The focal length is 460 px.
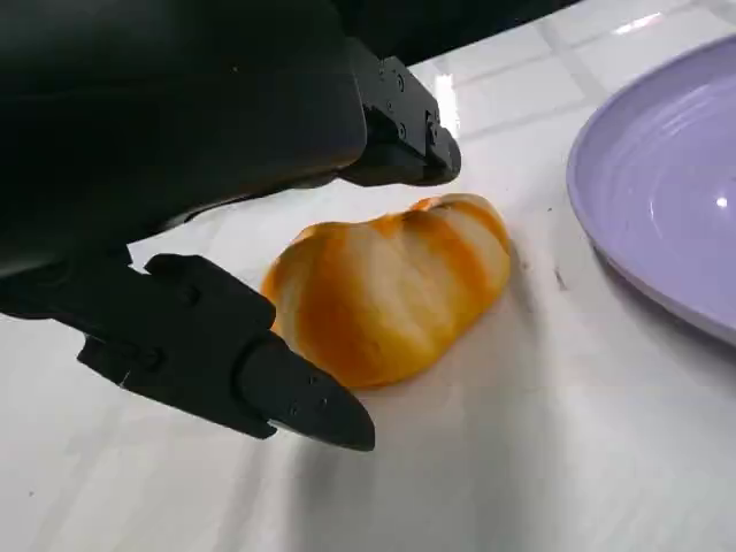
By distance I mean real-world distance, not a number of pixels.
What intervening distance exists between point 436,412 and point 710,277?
0.10 meters

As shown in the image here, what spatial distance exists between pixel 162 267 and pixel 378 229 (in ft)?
0.28

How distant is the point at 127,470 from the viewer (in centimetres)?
19.4

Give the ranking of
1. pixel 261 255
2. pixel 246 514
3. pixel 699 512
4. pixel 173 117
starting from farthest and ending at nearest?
pixel 261 255
pixel 246 514
pixel 699 512
pixel 173 117

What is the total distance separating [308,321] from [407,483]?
61 mm

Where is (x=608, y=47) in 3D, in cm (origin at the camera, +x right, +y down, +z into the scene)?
(16.0, -15.8, 30.6)

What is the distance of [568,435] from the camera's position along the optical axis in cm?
13.7

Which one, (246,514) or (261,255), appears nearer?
(246,514)

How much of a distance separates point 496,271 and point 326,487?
98 millimetres

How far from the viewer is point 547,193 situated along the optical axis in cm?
22.0

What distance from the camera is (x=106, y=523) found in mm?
178

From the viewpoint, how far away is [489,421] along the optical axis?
149 mm

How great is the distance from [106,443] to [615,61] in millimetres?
365

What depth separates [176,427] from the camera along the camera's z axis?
0.662 ft

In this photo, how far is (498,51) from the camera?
0.37 meters

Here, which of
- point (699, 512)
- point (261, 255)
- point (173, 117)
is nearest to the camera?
point (173, 117)

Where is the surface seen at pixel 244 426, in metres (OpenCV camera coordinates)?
(-0.028, 0.032, 0.096)

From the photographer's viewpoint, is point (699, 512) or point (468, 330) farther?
point (468, 330)

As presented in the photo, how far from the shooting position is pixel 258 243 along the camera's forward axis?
0.29 m

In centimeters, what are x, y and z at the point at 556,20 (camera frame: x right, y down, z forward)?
(15.3, -21.8, 37.6)

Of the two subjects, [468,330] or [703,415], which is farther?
[468,330]

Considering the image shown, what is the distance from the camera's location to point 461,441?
14.8 cm

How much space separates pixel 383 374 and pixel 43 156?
122 mm
